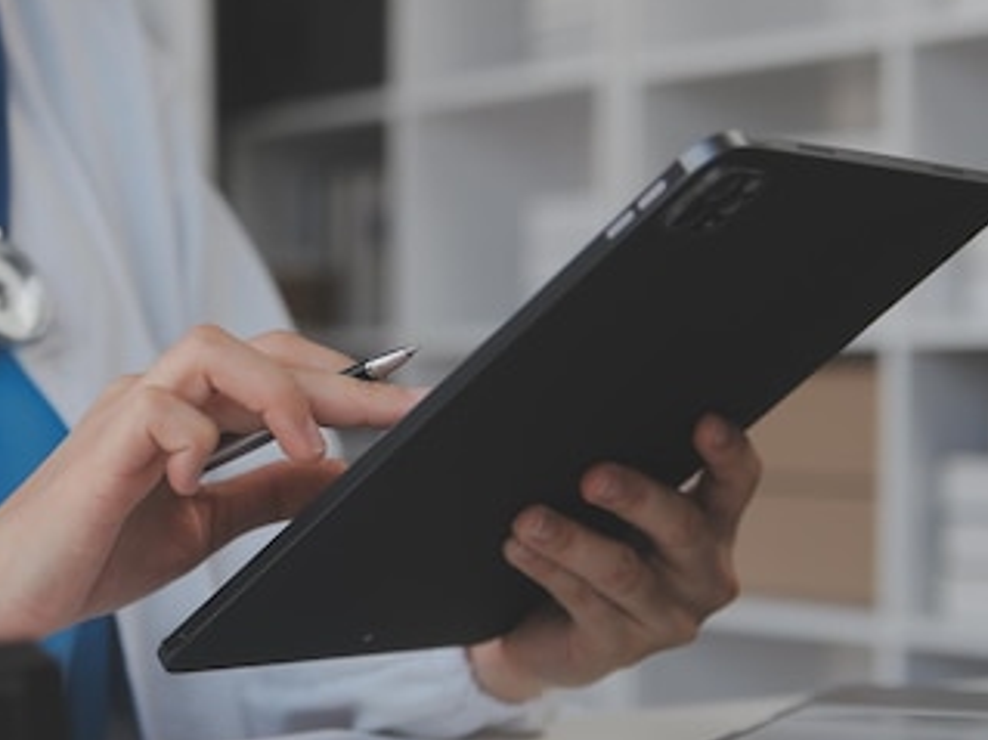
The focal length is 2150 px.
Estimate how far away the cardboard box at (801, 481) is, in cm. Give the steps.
Opposite edges: (847, 355), (839, 606)
True size: about 31.6 cm
Size in pixels = sqrt((847 - 839)^2 + (606 - 355)^2) = 251 px
Depth = focal length * true size / size in pixels = 2150 * 31.6 / 251 = 270.7 cm
